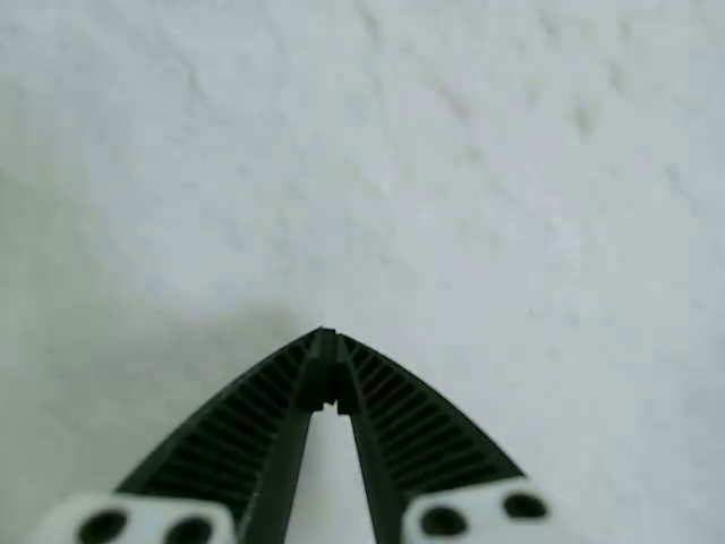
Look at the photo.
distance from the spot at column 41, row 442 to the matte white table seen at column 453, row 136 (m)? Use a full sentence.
The Euclidean distance from the spot at column 41, row 442 to the matte white table seen at column 453, row 136 measures 0.142 meters.
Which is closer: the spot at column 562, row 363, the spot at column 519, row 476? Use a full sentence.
In this photo, of the spot at column 562, row 363 and the spot at column 519, row 476, the one closer to the camera is the spot at column 519, row 476.
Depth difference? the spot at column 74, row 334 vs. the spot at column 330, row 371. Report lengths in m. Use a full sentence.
The extra depth of the spot at column 74, row 334 over the spot at column 330, row 371 is 0.024 meters.
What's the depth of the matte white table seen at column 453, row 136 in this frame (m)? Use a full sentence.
The matte white table seen at column 453, row 136 sits 0.148 meters from the camera.
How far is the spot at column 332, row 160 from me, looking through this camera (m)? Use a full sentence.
The camera sees the spot at column 332, row 160 at a depth of 0.148 meters.
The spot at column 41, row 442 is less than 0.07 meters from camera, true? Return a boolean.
false
